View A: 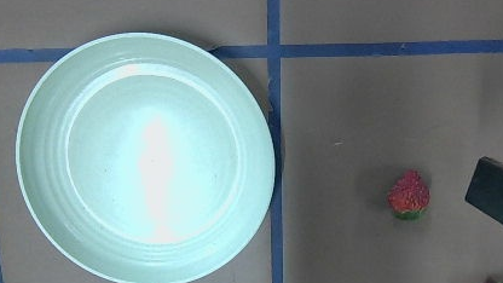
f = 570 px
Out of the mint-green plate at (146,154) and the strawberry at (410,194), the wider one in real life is the mint-green plate.
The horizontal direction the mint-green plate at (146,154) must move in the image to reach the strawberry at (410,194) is right.
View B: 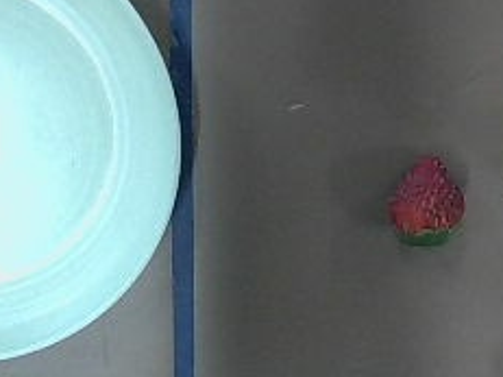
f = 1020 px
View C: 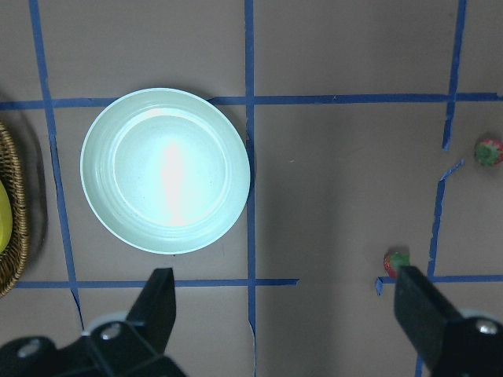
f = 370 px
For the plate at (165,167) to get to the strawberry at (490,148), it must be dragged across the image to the right.
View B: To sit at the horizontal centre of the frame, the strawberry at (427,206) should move left.
